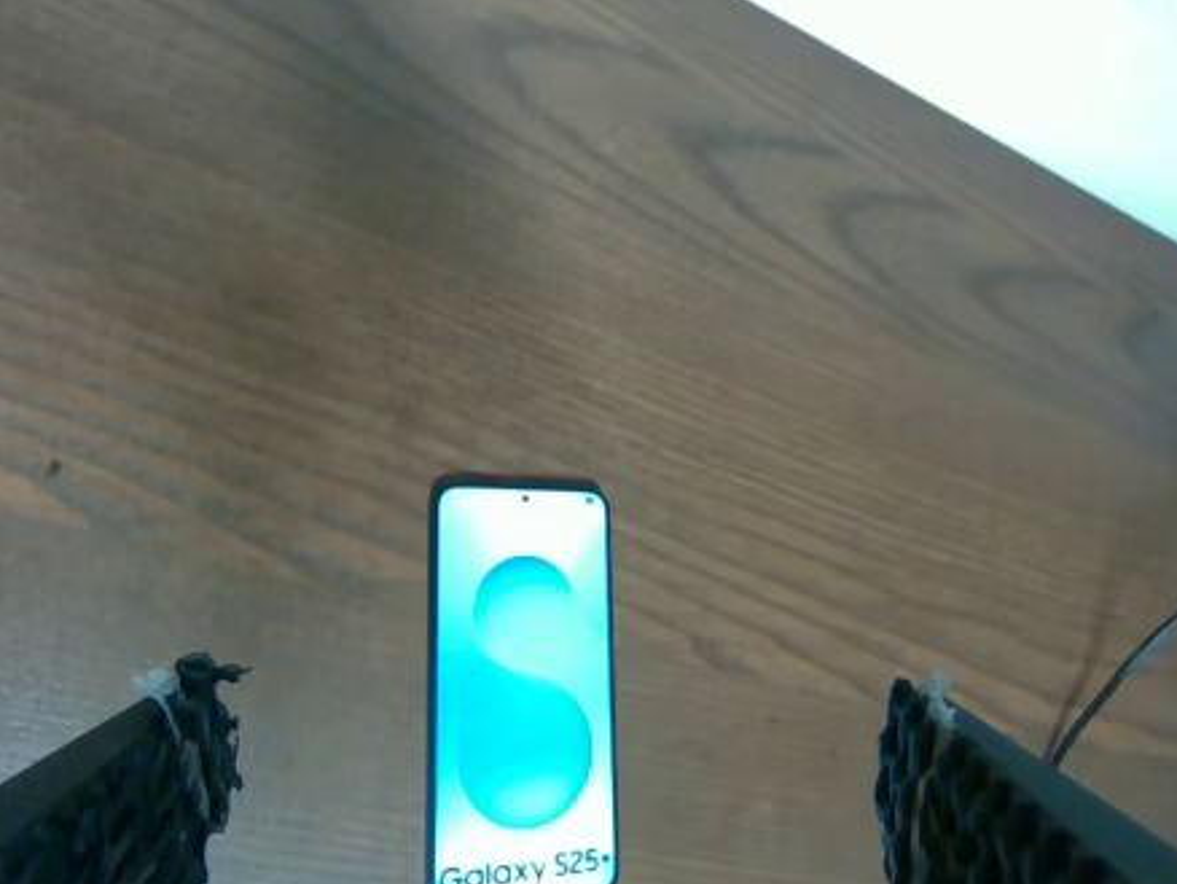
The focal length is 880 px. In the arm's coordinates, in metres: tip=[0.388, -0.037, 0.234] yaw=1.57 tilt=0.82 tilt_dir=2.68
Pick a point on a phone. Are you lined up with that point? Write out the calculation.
Phone: pixel (522, 656)
Spot straight below the gripper: (264, 685)
Gap right in the image ≈ 0.094 m
Gap up in the image ≈ 0.010 m
Image right, in the arm's axes = (cos(yaw), sin(yaw)) = (cos(1.57), sin(1.57)) = (0.001, 1.000)
Image up, in the arm's axes = (-sin(yaw), cos(yaw)) = (-1.000, 0.001)
Move = gap right × image right + gap up × image up = 0.094 × (0.001, 1.000) + 0.010 × (-1.000, 0.001) = (-0.010, 0.094) m
Target = tip + move = (0.388, -0.037) + (-0.010, 0.094) = (0.378, 0.057) m
Length of the move = √((-0.010)² + 0.094²) = 0.095 m
Lined up (within 0.02 m)? 0.095 ≥ 0.02, so no
